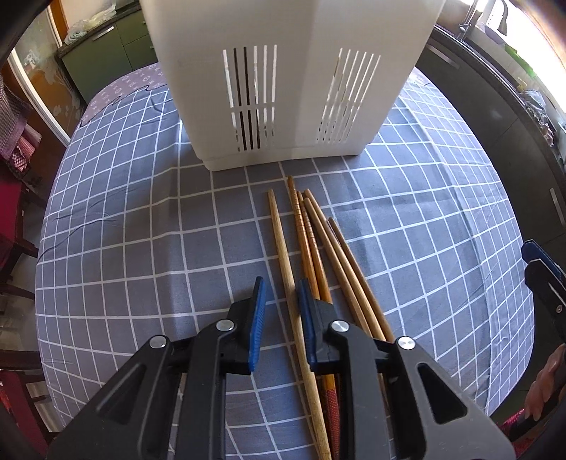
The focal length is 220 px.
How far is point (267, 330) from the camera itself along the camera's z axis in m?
0.120

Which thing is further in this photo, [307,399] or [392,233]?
[392,233]

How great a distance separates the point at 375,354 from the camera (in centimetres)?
6.7

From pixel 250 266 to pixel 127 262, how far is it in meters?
0.093

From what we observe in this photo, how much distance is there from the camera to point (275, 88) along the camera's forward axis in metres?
0.093

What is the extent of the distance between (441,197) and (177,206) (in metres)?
0.224

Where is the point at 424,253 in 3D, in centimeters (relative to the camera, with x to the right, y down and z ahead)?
(11.0, 1.7, 14.2)

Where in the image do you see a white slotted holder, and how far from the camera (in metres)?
(283,106), 0.106 metres

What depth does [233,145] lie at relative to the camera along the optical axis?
0.131m

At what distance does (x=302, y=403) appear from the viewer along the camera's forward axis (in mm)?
104

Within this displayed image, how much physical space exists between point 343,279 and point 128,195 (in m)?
0.175

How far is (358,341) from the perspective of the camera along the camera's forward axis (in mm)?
69

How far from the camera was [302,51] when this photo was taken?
73mm

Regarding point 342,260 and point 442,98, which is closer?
point 342,260

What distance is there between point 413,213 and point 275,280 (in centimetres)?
12.1

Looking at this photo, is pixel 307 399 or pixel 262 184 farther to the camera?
pixel 262 184

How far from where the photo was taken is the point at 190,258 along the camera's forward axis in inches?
5.20

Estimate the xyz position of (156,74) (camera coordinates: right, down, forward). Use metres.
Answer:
(-0.179, -0.227, 0.213)
